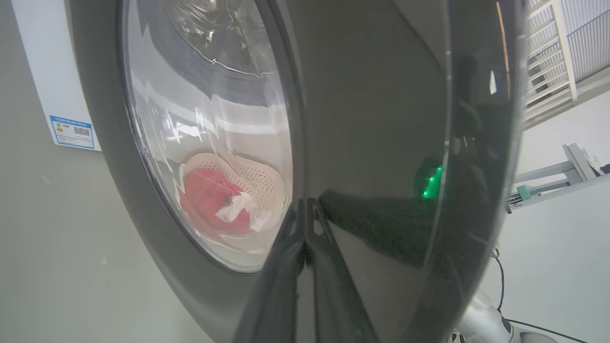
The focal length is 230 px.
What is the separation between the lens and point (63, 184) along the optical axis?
52.9 centimetres

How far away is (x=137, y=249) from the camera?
55.6cm

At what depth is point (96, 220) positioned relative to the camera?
536 mm

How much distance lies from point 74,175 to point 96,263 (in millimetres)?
224

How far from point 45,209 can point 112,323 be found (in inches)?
11.47

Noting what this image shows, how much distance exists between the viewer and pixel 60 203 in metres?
0.509

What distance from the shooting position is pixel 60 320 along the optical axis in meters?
0.419

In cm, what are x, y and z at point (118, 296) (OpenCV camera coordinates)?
(-41.0, 29.3, 49.3)

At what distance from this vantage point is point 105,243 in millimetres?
526

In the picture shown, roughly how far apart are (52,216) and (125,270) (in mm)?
199

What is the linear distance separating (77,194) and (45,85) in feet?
1.040

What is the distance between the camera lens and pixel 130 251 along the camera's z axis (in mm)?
546

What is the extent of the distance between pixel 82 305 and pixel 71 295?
30mm

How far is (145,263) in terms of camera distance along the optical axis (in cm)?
55.1

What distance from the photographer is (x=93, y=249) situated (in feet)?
1.663

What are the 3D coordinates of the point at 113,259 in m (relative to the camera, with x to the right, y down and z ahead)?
(-0.441, 0.222, 0.519)

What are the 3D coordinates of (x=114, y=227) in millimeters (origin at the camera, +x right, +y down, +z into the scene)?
(-461, 157, 549)

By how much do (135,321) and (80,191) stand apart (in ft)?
1.091
